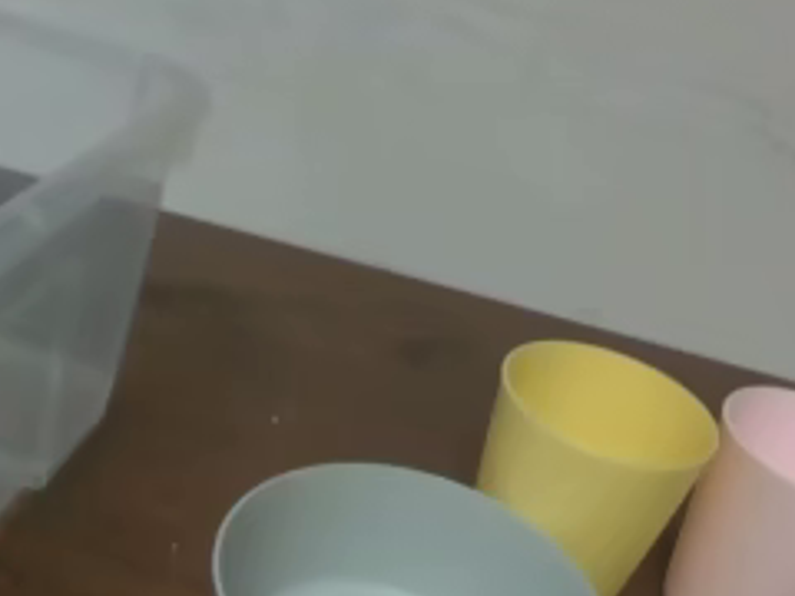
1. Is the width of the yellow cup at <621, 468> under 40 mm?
No
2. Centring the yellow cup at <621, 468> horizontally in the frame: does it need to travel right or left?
Left
